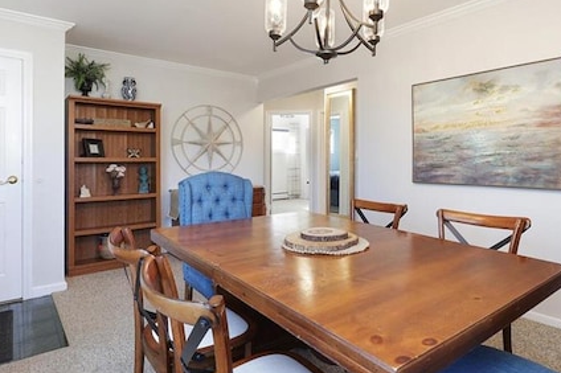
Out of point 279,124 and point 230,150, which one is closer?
point 230,150

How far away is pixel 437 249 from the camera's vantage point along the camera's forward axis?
1655 mm

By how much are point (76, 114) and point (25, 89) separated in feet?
2.66

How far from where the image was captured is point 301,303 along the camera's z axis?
108 centimetres

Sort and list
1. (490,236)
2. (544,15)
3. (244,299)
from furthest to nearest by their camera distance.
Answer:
(490,236) → (544,15) → (244,299)

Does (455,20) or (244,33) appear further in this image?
(244,33)

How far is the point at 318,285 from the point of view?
1.23m

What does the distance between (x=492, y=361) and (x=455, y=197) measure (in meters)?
1.98

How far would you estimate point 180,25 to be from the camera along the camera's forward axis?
11.4ft

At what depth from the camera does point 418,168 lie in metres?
3.17

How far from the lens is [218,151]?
17.5ft

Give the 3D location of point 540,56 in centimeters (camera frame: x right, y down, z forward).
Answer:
(180, -90, 235)

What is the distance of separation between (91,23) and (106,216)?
6.93 feet

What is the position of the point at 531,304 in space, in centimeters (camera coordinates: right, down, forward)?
(78, 37, 112)

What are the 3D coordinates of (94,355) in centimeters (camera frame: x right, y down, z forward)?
(-110, 101, 245)

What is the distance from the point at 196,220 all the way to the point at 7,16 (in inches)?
94.8

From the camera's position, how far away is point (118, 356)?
2.42 m

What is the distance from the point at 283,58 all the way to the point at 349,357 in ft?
13.7

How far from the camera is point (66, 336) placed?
271cm

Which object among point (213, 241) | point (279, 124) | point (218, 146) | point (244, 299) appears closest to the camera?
point (244, 299)

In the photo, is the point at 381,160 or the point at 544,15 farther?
the point at 381,160

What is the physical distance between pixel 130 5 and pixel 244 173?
293 centimetres

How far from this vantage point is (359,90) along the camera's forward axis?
148 inches
